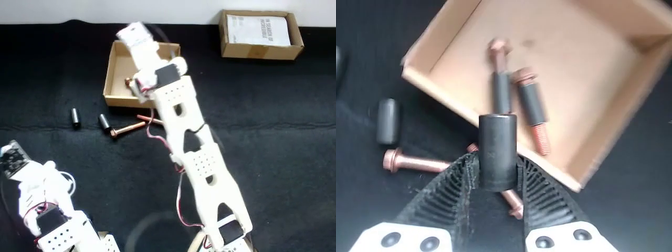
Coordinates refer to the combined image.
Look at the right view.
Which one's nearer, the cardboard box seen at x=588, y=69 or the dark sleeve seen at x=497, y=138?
dark sleeve
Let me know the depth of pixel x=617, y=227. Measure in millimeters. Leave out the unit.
220
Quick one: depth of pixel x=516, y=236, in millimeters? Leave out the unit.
216
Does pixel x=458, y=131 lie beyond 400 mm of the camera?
No
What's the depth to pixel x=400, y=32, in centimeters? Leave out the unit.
20.2
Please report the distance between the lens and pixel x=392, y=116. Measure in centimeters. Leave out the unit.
19.3
